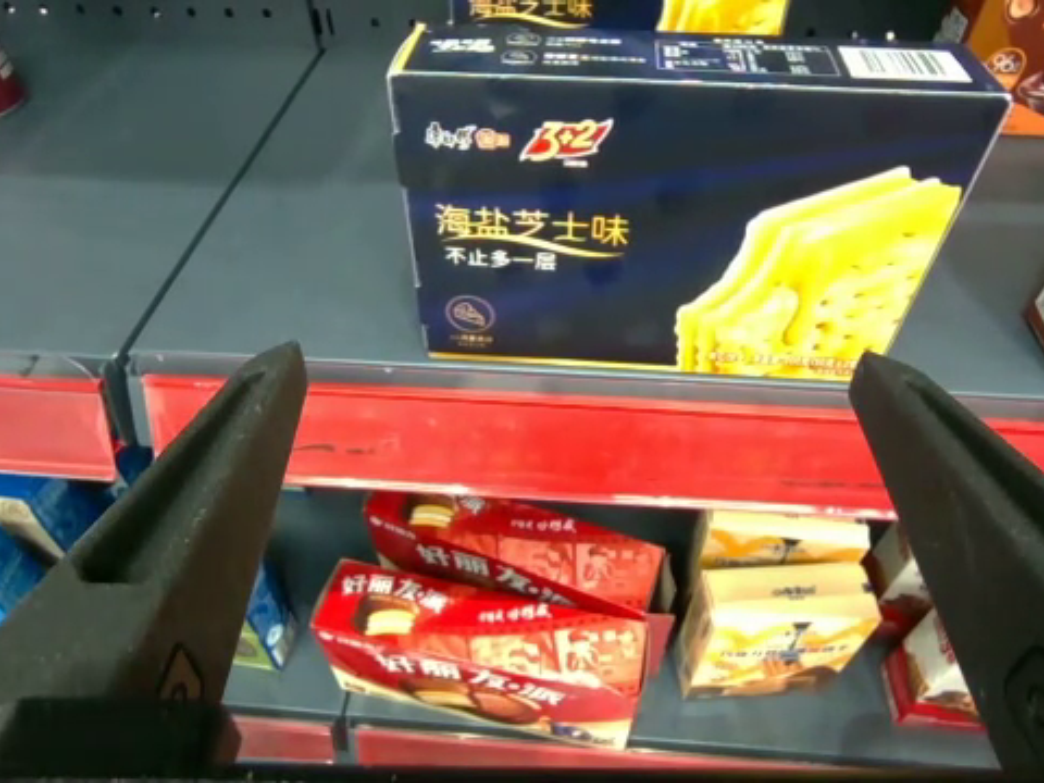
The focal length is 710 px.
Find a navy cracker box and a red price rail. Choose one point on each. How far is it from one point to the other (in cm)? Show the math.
Navy cracker box: at (684, 192), depth ≈ 19.5 cm
Red price rail: at (525, 431), depth ≈ 24.6 cm
Difference across the image ≈ 8.2 cm
Depth difference = 24.6 − 19.5 = 5.1 cm
Straight-line distance = √(difference across the image² + depth difference²) = √(8.2² + 5.1²) = 9.7 cm
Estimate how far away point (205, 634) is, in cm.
8.3
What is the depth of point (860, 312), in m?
0.22
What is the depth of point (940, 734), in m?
0.53
